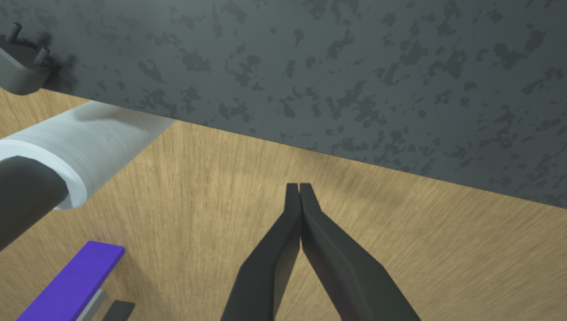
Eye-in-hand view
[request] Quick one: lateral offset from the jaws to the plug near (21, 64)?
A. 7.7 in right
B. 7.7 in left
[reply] B
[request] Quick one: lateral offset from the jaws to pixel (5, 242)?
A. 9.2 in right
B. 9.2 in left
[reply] B
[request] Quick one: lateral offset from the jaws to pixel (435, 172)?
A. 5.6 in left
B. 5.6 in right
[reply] B
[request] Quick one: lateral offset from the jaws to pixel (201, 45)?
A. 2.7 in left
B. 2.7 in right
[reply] A
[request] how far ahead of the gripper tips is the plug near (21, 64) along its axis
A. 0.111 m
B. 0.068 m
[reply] B
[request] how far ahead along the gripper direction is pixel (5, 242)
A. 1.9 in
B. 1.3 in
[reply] B
